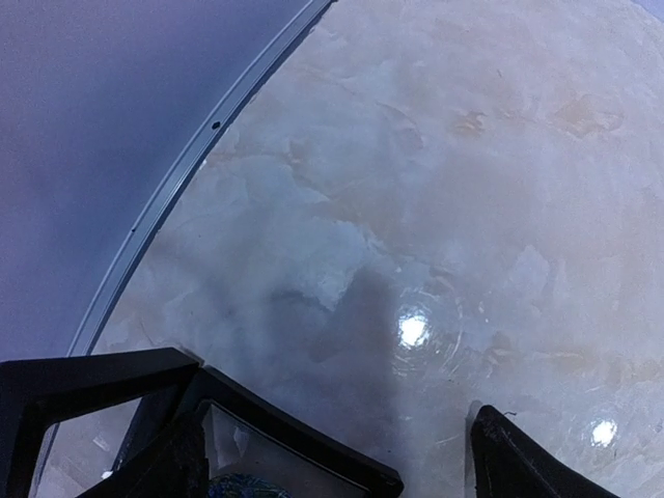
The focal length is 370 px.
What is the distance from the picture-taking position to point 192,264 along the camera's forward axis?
11.7 centimetres

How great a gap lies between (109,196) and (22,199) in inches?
1.48

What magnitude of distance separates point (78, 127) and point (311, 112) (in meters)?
0.092

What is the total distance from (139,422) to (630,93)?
0.764 ft

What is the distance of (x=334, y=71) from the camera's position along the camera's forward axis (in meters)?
0.128

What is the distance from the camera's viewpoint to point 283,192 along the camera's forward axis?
11.9 cm

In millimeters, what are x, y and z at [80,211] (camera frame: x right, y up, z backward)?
(-104, 16, -126)

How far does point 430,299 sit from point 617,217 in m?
0.078

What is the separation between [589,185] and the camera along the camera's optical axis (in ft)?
0.354

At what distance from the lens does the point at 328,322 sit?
4.25 inches

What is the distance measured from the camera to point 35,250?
11.5 cm

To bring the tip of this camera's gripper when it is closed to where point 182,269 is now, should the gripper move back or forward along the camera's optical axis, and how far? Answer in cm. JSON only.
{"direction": "forward", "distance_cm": 2.2}

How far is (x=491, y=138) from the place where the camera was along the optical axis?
4.55 inches

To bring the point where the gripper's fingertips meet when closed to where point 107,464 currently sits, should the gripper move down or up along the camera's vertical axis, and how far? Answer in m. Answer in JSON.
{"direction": "down", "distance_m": 0.030}

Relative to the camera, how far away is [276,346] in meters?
0.108

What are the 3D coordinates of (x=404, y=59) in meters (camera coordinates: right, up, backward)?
(0.027, 0.073, -0.126)

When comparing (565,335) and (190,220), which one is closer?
(565,335)

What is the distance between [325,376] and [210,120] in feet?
0.331

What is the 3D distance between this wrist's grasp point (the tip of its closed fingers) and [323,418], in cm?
0.8

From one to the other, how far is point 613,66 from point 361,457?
0.189m

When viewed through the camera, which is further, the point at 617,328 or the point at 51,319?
the point at 51,319

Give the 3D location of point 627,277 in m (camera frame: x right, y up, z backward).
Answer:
(0.103, -0.010, -0.099)

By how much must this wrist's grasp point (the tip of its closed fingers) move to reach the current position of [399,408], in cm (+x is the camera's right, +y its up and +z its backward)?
(1.8, 0.4, -0.6)

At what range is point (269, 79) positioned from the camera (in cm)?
13.1
